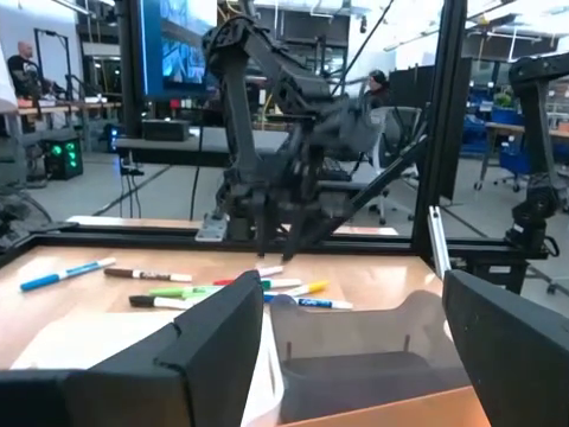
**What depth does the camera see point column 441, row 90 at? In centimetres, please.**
About 67 centimetres.

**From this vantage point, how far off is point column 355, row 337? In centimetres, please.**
About 42 centimetres.

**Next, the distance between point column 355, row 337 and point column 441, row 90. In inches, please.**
About 19 inches.

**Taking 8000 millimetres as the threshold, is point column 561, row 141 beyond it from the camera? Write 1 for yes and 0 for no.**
0

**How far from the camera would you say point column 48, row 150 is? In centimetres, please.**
About 480 centimetres.

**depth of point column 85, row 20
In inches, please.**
About 208 inches.

